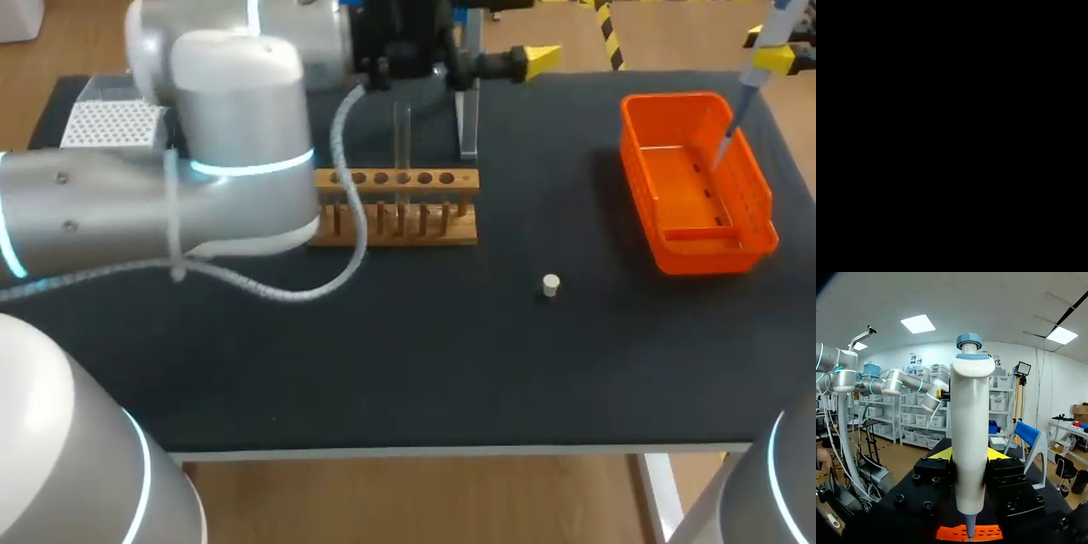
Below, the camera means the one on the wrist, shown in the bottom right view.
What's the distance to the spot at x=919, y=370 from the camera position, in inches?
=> 94.2 inches
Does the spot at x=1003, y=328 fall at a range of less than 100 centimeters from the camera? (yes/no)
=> no
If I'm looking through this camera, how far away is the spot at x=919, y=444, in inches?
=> 97.3 inches
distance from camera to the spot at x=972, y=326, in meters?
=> 2.018 meters
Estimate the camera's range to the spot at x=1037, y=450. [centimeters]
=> 32.7 centimeters
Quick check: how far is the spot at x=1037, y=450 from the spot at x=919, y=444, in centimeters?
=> 246.3 centimeters
